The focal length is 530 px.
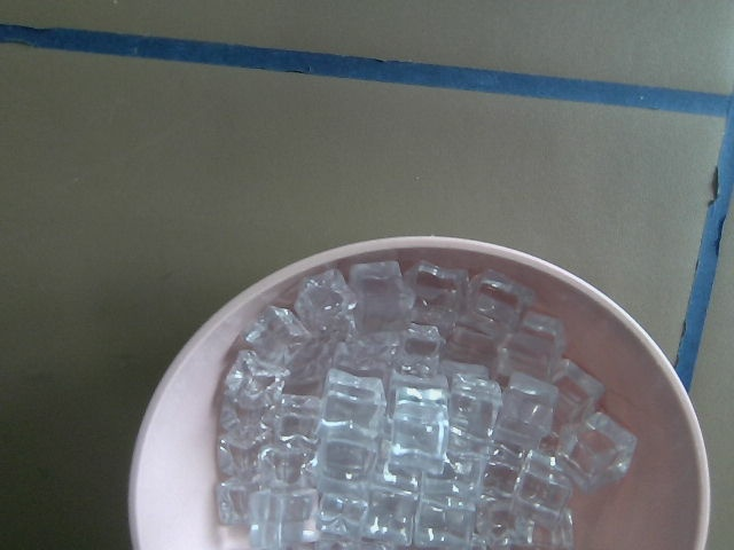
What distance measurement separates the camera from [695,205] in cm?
26.1

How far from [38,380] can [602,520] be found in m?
0.29

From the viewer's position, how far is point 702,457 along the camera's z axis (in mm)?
178

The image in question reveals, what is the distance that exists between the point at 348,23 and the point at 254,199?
0.312 feet

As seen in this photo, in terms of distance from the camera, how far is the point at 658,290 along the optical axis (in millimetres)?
269

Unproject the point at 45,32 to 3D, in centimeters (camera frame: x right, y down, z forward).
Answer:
(-15.5, -11.5, 25.3)

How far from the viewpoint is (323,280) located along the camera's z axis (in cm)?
21.0

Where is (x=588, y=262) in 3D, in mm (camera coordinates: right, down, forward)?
(111, -5, 267)

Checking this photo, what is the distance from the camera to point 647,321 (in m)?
0.27

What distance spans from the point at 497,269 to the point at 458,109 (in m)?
0.09

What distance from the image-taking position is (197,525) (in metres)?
0.22

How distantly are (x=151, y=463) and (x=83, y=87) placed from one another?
0.18 m

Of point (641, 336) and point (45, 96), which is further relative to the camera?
point (45, 96)

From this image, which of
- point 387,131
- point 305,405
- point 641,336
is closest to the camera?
point 641,336

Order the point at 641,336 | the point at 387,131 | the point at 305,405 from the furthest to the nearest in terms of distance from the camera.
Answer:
the point at 387,131 > the point at 305,405 > the point at 641,336

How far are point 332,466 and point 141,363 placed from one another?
0.12 m

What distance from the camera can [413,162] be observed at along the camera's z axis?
10.23 inches

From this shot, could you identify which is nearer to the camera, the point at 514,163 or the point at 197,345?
the point at 197,345

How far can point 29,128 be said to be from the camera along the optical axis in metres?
0.26

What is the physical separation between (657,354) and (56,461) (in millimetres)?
301

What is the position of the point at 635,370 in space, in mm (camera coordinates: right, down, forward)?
(96, 35, 190)

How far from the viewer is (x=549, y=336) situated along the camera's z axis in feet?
0.72

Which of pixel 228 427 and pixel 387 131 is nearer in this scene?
pixel 228 427
